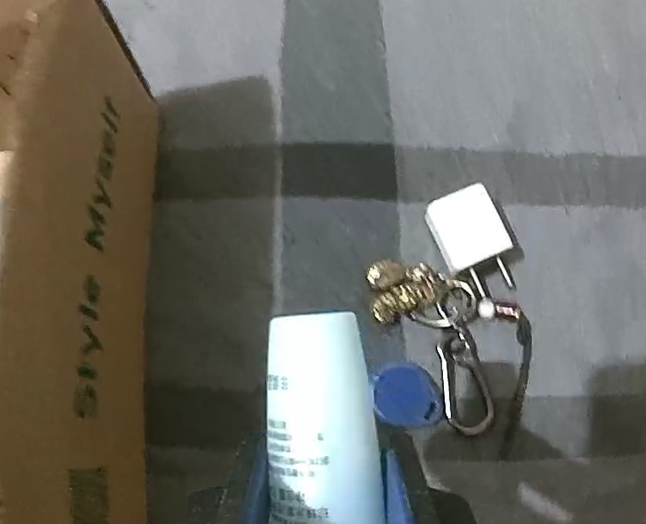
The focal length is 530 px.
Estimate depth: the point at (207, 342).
0.232 metres

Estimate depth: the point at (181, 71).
0.273 metres

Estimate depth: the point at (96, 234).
0.191 metres

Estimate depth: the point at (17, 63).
0.211 metres

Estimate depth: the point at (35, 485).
0.134 metres

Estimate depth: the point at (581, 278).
0.222 metres

